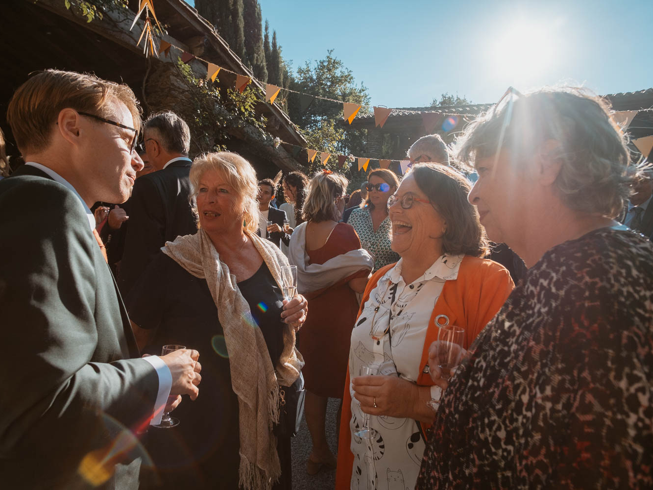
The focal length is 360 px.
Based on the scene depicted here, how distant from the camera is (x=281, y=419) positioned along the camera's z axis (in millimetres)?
2068

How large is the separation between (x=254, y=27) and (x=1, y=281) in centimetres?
3260

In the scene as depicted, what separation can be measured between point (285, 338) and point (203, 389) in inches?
20.8

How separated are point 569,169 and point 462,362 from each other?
2.25 ft

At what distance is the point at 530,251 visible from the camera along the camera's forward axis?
125cm

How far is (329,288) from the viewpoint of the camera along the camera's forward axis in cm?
327

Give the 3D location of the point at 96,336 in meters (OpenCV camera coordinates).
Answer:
(-0.66, 0.26, 1.03)

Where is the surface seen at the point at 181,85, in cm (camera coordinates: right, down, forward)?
(-255, -280, 631)

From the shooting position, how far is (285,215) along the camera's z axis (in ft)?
20.8

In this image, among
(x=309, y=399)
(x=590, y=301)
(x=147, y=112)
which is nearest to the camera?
(x=590, y=301)

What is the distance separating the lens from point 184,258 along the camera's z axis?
2020mm

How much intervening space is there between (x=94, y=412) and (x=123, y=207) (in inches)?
150

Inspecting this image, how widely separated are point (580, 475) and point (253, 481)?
160 cm

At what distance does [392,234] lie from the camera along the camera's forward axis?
208 centimetres

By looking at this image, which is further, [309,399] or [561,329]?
[309,399]

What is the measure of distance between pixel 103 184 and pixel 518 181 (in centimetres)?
144

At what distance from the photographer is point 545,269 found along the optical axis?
104cm

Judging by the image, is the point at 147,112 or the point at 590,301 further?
the point at 147,112

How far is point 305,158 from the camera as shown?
12172mm

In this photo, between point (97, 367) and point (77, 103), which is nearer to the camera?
point (97, 367)

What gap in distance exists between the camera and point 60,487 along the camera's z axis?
1.00 m

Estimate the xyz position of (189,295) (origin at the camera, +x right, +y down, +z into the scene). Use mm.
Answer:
(-751, 274, 1963)

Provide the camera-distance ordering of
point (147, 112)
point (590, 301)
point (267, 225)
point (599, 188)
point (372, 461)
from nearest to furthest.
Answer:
1. point (590, 301)
2. point (599, 188)
3. point (372, 461)
4. point (267, 225)
5. point (147, 112)
